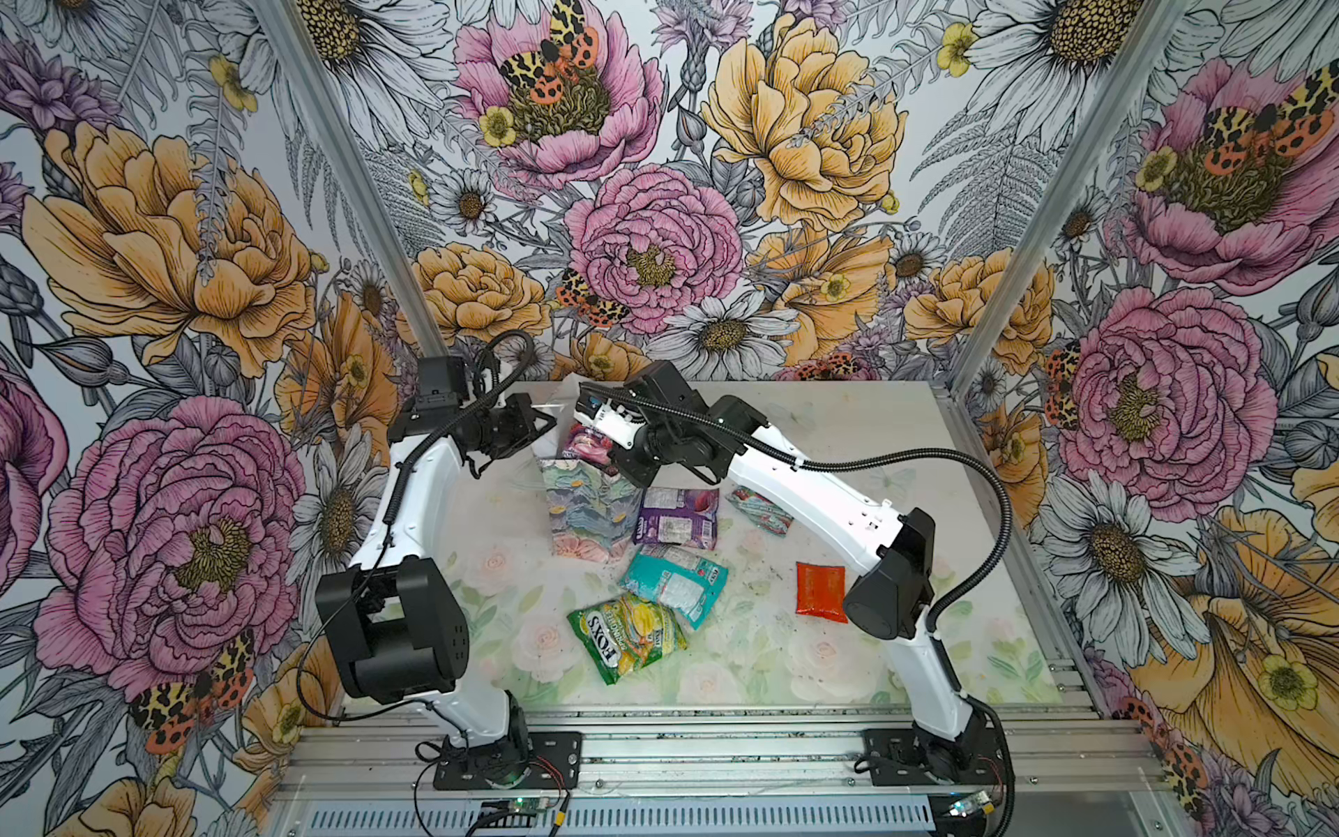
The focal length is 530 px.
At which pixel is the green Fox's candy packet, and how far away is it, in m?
(630, 632), 0.841 m
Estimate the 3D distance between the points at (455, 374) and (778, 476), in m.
0.439
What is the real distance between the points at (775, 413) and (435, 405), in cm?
73.8
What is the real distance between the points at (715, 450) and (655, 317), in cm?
62.5
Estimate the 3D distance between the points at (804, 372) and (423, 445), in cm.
91.4
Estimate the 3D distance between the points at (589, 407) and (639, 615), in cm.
37.6
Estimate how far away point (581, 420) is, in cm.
71.1
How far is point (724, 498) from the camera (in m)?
1.027
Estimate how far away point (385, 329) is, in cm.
100.2
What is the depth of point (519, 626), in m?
0.878
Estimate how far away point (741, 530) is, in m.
0.999
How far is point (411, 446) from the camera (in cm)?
57.6
